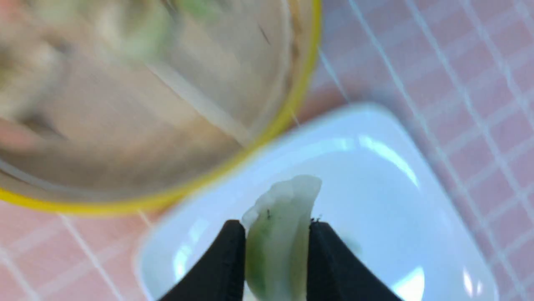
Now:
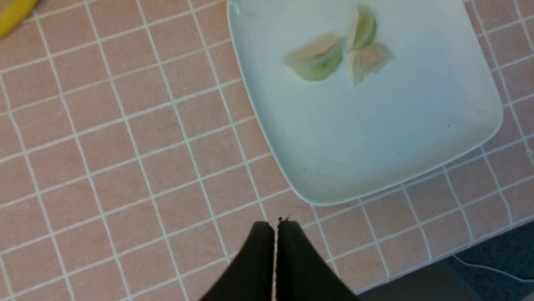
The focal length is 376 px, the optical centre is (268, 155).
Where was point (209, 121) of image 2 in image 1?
out of view
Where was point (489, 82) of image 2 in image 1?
[481, 262]
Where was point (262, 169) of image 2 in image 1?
out of view
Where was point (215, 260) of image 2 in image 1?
out of view
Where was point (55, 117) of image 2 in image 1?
out of view
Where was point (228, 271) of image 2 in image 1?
on the gripper
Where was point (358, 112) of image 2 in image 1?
out of view
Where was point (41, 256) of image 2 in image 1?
out of view
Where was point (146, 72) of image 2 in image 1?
out of view
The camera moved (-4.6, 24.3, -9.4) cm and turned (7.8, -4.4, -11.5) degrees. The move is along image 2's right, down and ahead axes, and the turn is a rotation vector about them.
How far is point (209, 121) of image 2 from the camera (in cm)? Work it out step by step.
In image 1: out of view, so can't triangulate
Depth by eye ≈ 37.3 cm
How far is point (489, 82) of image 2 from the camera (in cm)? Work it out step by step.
In image 1: (481, 262)
Lens distortion: small
Without the rotation = (481, 262) rotated by (-7.8, 4.4, 11.5) degrees = (501, 375)
Parallax in y = 375 - 82 = 293 px
Pixels from centre = 375 - 155 = 220 px
Depth = (focal length · move down - pixels from centre · move ahead) / parallax = (376 · 24.3 - 220 · (-9.4)) / 293 = (9136.8 - (-2068)) / 293 = 11204.8 / 293 = 38.2 cm
